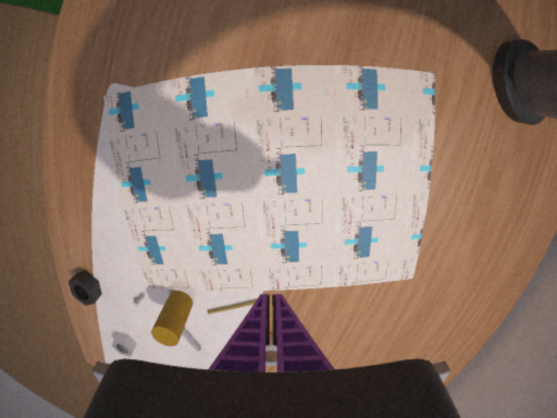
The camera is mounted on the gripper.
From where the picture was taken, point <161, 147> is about 8.5 inches away.
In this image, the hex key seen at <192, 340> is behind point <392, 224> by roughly 2.2 inches.
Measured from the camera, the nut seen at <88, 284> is 10.1 inches away.
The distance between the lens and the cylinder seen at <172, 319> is 9.2 inches.
